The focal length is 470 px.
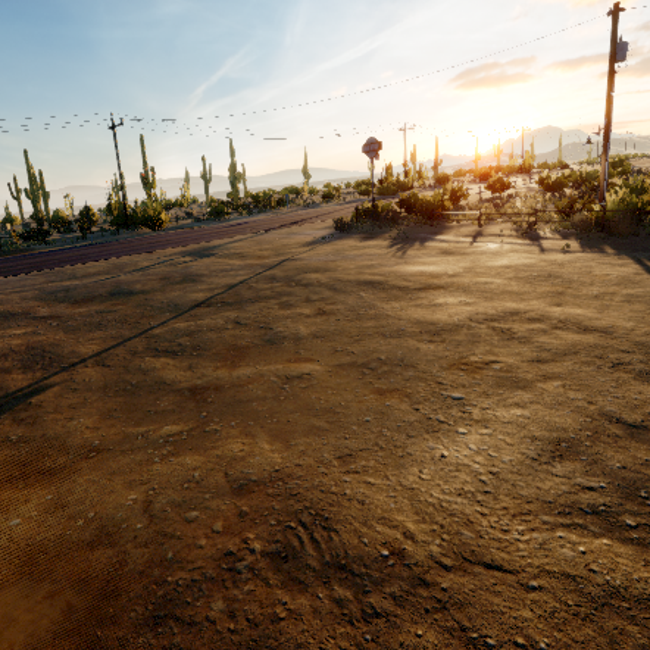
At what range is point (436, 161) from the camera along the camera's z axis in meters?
74.2

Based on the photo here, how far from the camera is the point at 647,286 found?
11765 millimetres

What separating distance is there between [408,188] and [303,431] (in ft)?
182

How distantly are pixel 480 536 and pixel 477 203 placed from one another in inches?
1231

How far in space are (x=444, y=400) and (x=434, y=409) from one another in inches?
12.4

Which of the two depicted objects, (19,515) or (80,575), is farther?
(19,515)

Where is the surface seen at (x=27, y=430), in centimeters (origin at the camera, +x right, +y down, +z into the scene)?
(-422, 149, 631)

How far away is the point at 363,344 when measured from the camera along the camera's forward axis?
892cm

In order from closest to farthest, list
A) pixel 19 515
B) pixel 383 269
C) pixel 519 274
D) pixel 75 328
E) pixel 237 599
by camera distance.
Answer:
1. pixel 237 599
2. pixel 19 515
3. pixel 75 328
4. pixel 519 274
5. pixel 383 269

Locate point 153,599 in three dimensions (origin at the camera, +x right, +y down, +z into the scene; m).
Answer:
(-1.36, 2.15, 3.70)

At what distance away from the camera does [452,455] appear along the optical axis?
5482 millimetres

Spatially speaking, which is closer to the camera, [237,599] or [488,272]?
[237,599]

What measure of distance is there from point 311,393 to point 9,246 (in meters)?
28.9

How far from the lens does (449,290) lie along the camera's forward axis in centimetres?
1223

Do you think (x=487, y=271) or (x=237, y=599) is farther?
(x=487, y=271)

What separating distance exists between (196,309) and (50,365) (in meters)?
3.99

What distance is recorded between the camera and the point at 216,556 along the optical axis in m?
4.07

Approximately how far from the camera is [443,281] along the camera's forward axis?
13.0 m

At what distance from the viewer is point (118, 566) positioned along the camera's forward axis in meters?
4.01

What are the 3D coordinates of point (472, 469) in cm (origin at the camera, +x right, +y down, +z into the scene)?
(150, 149, 522)

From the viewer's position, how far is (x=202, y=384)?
24.7ft

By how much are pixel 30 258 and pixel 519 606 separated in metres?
25.5

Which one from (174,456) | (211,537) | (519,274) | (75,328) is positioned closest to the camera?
(211,537)
